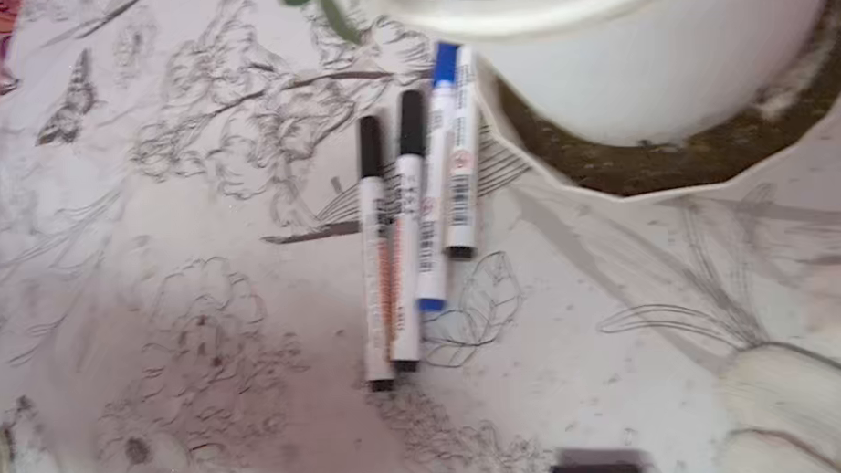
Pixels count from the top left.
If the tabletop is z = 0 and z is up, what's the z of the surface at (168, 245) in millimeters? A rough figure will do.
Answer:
~0 mm
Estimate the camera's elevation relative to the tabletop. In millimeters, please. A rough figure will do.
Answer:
~274 mm
